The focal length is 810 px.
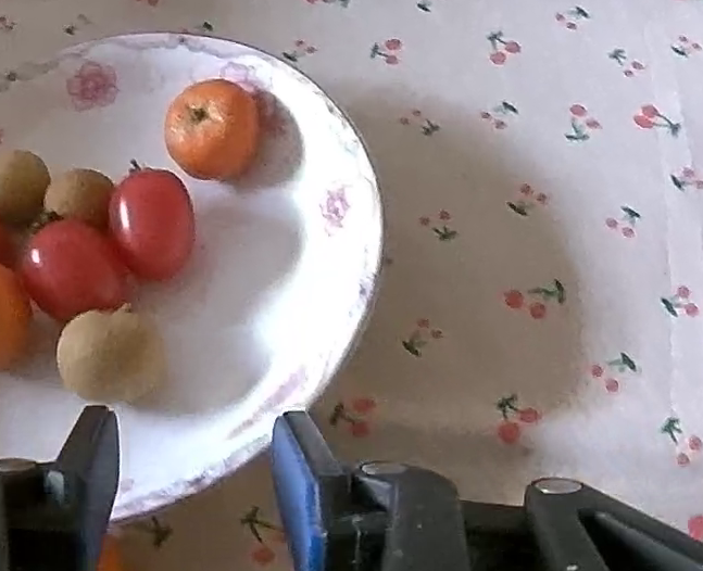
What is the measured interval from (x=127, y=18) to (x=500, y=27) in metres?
0.166

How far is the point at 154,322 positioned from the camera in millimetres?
252

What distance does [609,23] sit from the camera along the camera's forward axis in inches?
12.32

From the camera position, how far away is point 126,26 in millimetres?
342

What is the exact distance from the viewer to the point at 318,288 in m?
0.243

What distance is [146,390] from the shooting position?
0.752ft

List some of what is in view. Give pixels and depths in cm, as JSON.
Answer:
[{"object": "bench", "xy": [674, 248], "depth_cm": 25.8}]

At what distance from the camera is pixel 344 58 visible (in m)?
0.319

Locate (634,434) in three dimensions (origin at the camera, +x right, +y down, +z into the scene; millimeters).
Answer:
(84, 44, 226)

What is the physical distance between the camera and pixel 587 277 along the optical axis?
10.07 inches

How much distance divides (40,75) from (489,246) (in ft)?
0.583

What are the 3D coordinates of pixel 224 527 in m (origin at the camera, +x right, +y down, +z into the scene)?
(-0.034, 0.069, 0.222)

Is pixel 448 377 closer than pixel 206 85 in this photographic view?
Yes

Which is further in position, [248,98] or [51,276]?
[248,98]

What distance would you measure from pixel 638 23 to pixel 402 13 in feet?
0.331

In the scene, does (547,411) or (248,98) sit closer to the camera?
(547,411)

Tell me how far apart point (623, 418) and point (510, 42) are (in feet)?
0.525

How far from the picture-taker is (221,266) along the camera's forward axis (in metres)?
0.260
